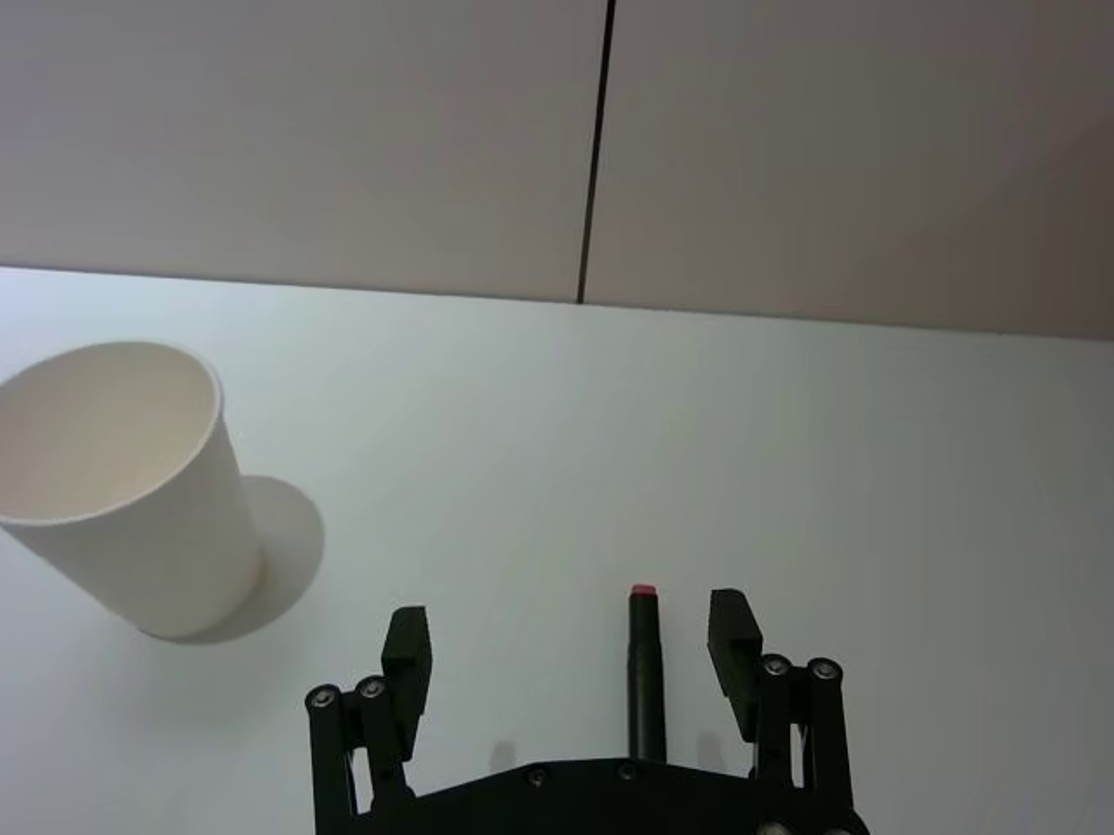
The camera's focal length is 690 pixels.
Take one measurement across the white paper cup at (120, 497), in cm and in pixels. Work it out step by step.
Physical span: about 12.7 cm
Edge pixels: (83, 348), (154, 633)
Span in pixels = sqrt((154 - 83)^2 + (633 - 348)^2) = 294 px
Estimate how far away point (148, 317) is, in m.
0.452
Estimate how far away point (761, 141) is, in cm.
38.7
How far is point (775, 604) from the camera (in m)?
0.346
